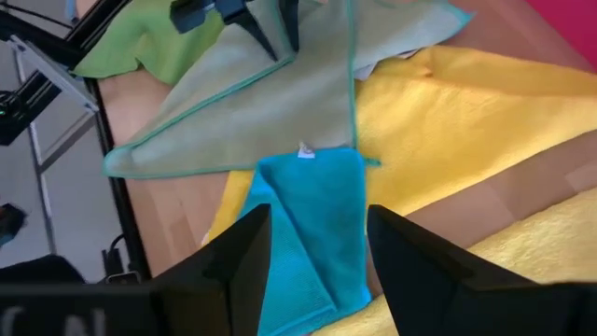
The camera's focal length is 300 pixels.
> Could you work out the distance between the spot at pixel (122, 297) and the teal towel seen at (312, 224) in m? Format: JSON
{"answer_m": 0.295}
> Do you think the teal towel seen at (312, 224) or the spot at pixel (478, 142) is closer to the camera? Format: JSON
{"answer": "spot at pixel (478, 142)"}
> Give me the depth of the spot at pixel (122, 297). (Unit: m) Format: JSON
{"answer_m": 0.034}
